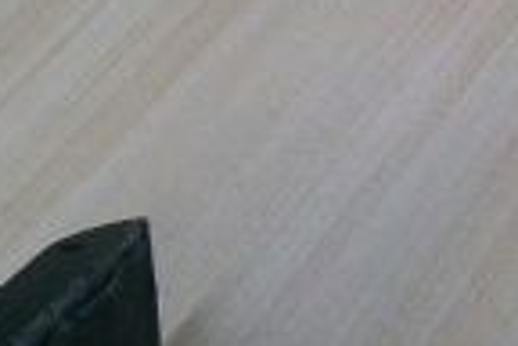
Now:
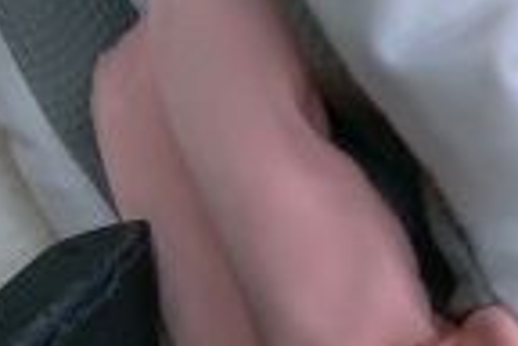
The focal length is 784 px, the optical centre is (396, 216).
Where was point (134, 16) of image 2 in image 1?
out of view
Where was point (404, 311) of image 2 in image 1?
out of view
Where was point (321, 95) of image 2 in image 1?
out of view
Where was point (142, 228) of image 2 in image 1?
on the gripper
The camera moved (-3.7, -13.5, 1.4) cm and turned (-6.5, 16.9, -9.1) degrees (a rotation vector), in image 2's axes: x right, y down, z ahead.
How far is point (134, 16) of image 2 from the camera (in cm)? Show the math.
Same point in image 1: out of view, so can't triangulate
Depth ~ 11.9 cm
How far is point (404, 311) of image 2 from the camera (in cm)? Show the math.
Same point in image 1: out of view, so can't triangulate
Depth ~ 6.9 cm
